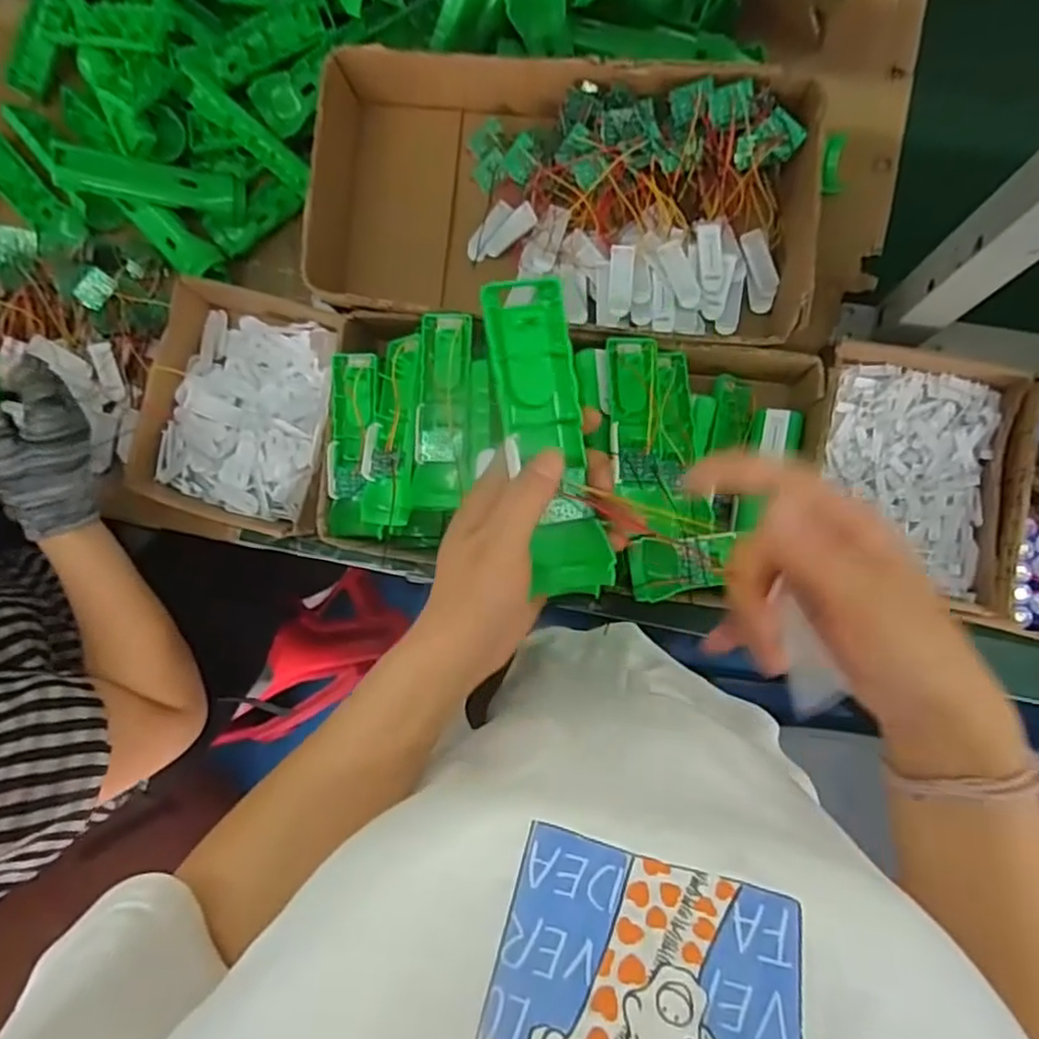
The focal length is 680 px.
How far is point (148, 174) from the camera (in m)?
0.65
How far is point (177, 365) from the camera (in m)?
0.63
